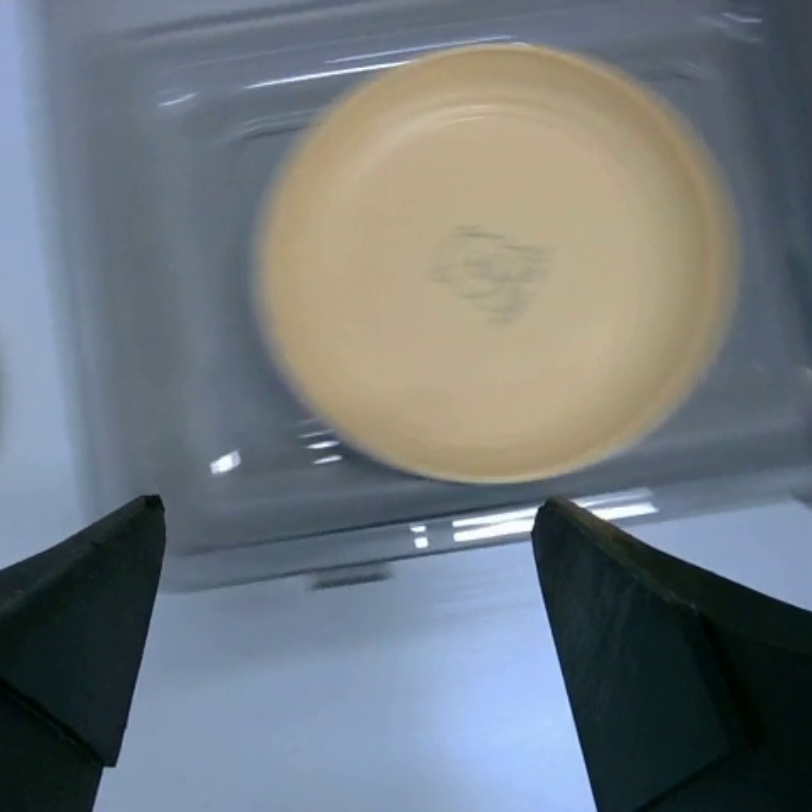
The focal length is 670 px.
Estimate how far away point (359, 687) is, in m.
0.359
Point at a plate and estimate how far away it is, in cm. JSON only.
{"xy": [496, 252], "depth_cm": 31.4}
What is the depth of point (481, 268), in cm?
31.4
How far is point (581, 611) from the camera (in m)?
0.119
